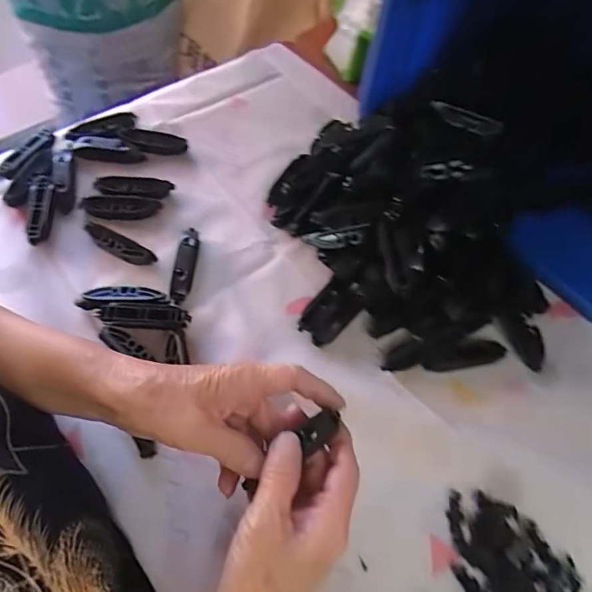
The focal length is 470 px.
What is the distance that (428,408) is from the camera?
0.408 m

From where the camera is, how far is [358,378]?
0.419 meters

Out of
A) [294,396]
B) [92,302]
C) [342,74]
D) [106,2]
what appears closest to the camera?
[294,396]

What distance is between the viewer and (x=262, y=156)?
1.760 feet

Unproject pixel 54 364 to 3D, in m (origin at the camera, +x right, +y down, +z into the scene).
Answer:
(-0.158, 0.045, 0.306)

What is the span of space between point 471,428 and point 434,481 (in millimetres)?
58

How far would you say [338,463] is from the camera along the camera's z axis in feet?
0.993

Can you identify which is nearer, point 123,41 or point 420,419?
point 420,419

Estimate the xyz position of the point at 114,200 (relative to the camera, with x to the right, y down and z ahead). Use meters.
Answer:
(-0.185, -0.097, 0.475)

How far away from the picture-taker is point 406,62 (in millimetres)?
548

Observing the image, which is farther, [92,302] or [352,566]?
[92,302]

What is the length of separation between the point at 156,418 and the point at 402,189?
1.028ft

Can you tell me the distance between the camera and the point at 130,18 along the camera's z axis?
2.899 ft

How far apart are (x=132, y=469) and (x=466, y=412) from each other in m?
0.280

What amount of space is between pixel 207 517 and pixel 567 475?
0.946 feet

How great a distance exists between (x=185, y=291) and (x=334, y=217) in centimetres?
16.0

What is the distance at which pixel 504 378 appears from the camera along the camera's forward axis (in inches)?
16.70

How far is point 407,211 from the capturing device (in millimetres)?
441

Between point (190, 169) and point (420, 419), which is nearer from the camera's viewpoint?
point (420, 419)

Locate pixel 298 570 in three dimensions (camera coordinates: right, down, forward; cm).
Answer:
(0.2, 14.9, 25.5)

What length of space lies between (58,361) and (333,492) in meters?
0.196

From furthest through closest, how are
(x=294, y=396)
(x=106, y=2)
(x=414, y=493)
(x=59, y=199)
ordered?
(x=106, y=2) → (x=59, y=199) → (x=414, y=493) → (x=294, y=396)

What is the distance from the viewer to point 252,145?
0.547m
